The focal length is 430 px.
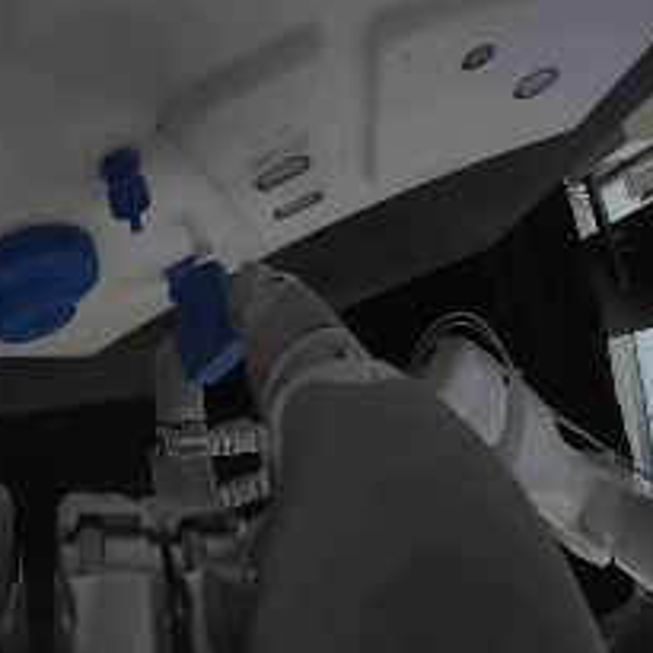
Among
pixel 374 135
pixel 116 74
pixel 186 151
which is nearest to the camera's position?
pixel 116 74

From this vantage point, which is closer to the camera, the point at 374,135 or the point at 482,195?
the point at 374,135

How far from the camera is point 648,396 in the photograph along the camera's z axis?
2.605 meters

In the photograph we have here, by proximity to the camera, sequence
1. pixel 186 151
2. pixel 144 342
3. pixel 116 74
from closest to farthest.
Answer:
1. pixel 116 74
2. pixel 186 151
3. pixel 144 342

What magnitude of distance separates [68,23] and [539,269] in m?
1.589

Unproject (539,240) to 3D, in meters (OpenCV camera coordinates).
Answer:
(0.759, -0.271, 1.456)

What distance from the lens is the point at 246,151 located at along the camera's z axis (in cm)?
15.1

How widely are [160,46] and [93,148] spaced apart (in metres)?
0.038

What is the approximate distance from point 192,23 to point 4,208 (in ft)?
0.252

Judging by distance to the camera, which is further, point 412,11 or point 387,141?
point 387,141

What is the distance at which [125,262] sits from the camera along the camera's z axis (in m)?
0.199

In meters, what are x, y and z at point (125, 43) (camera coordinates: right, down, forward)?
(-0.046, -0.058, 0.092)

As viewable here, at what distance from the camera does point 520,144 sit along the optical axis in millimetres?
267

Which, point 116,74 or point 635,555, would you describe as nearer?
point 116,74

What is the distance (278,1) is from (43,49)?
58 millimetres

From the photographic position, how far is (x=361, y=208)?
27.8 cm

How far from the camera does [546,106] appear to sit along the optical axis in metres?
0.214

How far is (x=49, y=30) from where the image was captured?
7.6 cm

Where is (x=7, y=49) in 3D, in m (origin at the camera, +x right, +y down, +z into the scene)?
(-0.066, -0.053, 0.073)

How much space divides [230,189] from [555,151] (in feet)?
0.913

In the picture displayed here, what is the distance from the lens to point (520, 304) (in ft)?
4.730

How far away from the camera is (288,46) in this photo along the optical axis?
121 millimetres

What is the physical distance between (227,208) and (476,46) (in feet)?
0.400
